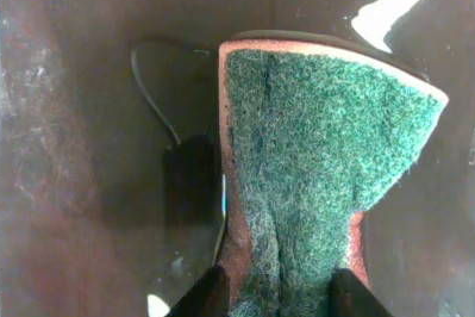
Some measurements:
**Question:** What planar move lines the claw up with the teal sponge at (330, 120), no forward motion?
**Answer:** 1 centimeter to the right and 4 centimeters up, then it's aligned.

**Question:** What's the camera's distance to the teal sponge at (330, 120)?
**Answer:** The camera is 8 centimeters from the teal sponge at (330, 120).

